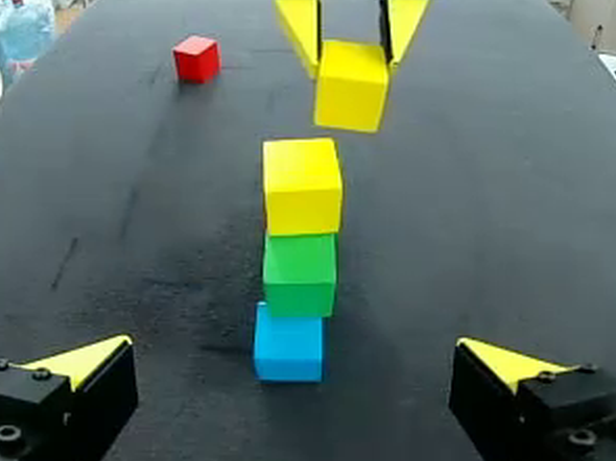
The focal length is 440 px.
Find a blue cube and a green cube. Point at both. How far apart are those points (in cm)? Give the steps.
Blue cube: pixel (287, 343), depth ≈ 18.8 cm
Green cube: pixel (297, 263), depth ≈ 18.5 cm
Offset across the image ≈ 3.7 cm
Depth offset = 18.8 - 18.5 = 0.3 cm
Straight-line distance = √(offset across the image² + depth offset²) = √(3.7² + 0.3²) = 3.7 cm
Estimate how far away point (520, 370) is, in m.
0.08
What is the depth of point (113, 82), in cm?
40.3
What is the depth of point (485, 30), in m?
0.47
